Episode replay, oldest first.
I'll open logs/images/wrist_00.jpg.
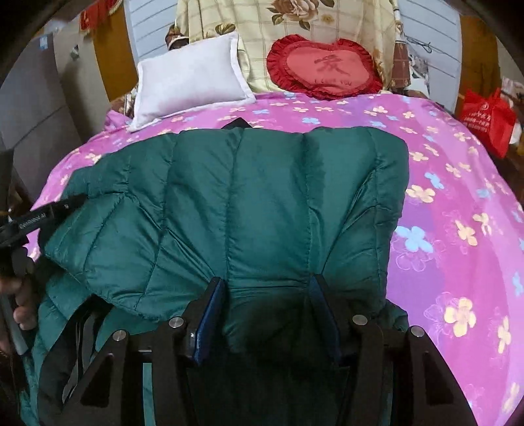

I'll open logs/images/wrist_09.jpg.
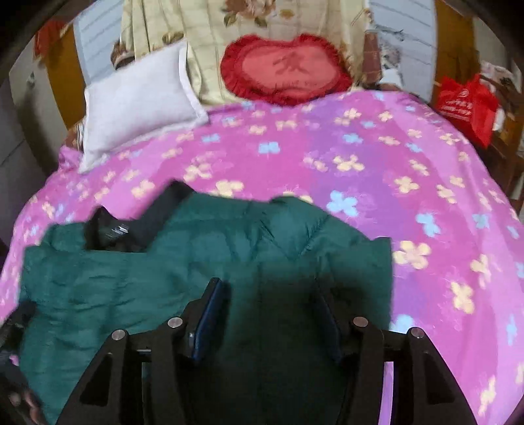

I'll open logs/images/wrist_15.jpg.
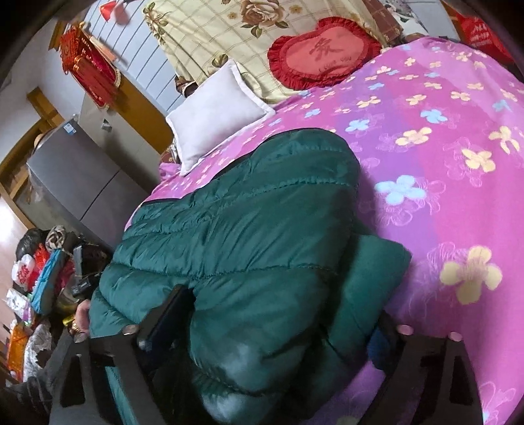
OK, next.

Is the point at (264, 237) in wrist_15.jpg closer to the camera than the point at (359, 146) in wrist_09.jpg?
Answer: Yes
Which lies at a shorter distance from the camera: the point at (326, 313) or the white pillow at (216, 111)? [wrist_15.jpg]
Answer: point at (326, 313)
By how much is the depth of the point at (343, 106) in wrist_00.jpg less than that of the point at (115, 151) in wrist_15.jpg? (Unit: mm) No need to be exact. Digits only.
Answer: 1007
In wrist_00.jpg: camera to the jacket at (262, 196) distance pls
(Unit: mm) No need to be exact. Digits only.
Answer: 120
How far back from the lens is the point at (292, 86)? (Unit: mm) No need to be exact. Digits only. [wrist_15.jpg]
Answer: 659
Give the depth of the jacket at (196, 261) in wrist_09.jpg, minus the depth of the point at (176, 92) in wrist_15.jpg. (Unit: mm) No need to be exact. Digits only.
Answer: -788
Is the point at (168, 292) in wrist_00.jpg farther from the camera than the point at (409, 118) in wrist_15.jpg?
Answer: No
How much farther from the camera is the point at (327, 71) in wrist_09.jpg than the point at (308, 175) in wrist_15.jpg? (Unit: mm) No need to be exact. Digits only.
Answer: 392
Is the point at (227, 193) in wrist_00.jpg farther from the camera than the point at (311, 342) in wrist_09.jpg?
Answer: Yes
